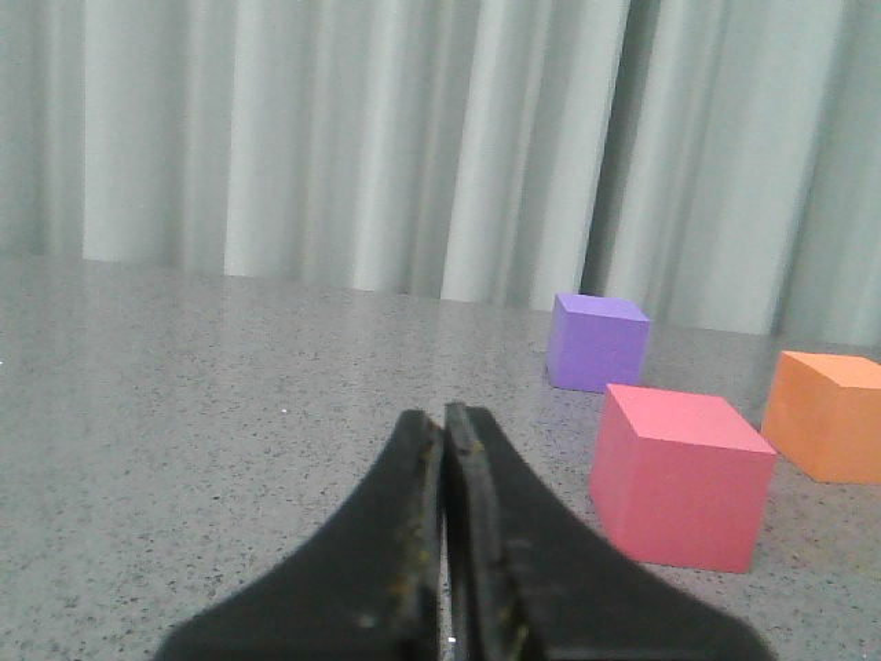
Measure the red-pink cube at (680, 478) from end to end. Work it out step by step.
Physical size ≈ 8.1 cm
Edges: (593, 467), (765, 490)
Apparent size = √((765 - 593)² + (490 - 467)²) = 174 px
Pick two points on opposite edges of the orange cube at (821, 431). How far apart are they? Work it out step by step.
Physical size ≈ 8.1 cm
Edges: (821, 354), (821, 481)
Apparent size = 481 - 354 = 127 px
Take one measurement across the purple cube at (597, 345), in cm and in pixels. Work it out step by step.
Physical size ≈ 7.4 cm
Edges: (592, 390), (604, 298)
Apparent size = √((604 - 592)² + (390 - 298)²) = 93 px
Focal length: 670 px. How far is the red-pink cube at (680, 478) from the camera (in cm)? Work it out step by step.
Distance from the camera = focal length · physical size / apparent size = 670 · 8.1 / 174 = 31.2 cm
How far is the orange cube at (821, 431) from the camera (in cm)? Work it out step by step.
Distance from the camera = focal length · physical size / apparent size = 670 · 8.1 / 127 = 42.7 cm
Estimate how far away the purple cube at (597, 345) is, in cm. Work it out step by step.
Distance from the camera = focal length · physical size / apparent size = 670 · 7.4 / 93 = 53.3 cm
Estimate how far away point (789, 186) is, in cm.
69.2
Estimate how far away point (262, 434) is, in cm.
37.9
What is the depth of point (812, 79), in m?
0.666
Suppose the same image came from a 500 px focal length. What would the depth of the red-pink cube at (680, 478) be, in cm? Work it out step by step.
Distance from the camera = focal length · physical size / apparent size = 500 · 8.1 / 174 = 23.3 cm
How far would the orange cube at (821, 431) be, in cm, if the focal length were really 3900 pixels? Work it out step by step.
Distance from the camera = focal length · physical size / apparent size = 3900 · 8.1 / 127 = 248.7 cm
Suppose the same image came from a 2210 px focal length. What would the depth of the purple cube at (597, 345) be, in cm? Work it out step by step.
Distance from the camera = focal length · physical size / apparent size = 2210 · 7.4 / 93 = 175.8 cm
